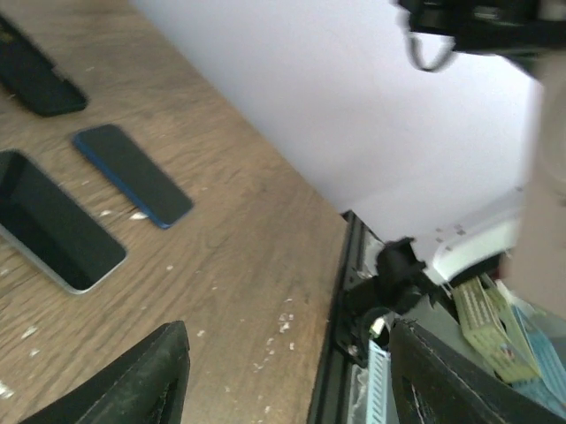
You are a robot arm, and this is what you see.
How far apart, point to point, are pixel [388, 206] and pixel [513, 37], in inches? A rough figure will do. -> Close to 27 inches.
Is pixel [513, 37] at a shallower depth than pixel [514, 346]? -> Yes.
Is pixel [388, 206] more than 80 inches from where the picture was taken? -> No.
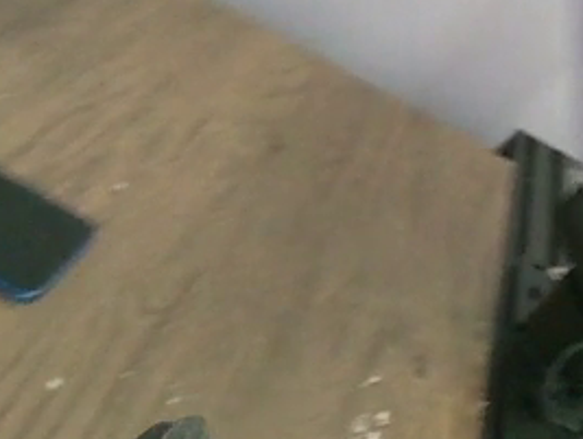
How far apart, point to point, are pixel [370, 66] and pixel [79, 5], in inches? A rough figure will do. -> Close to 11 inches.
Is pixel [370, 66] at a shallower depth than pixel [195, 188]? -> No.
Is pixel [75, 77] more than 40 inches from where the picture was taken? -> No.
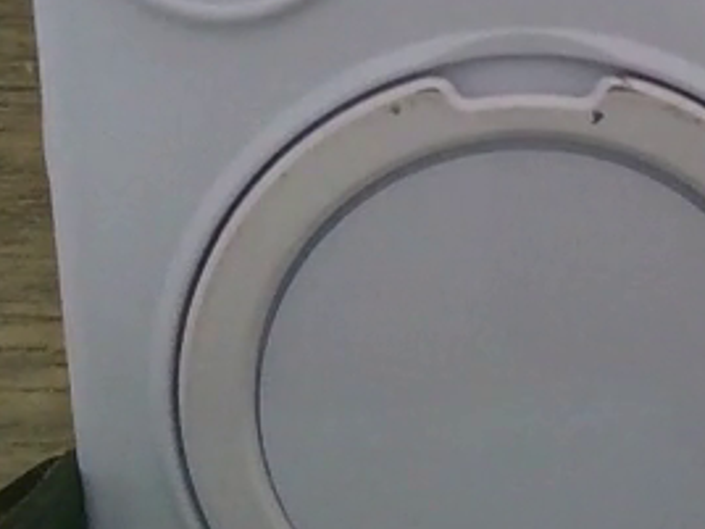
Is pixel [616, 122] more than 1.7 inches from where the picture was taken? -> Yes.
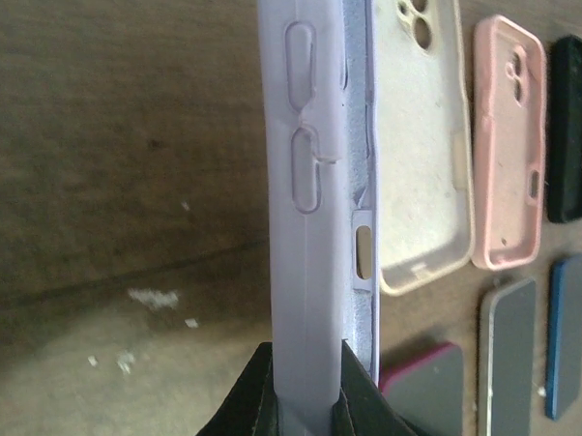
Is pixel [293, 424] more than 4.9 inches from where the picture was taken? -> No.
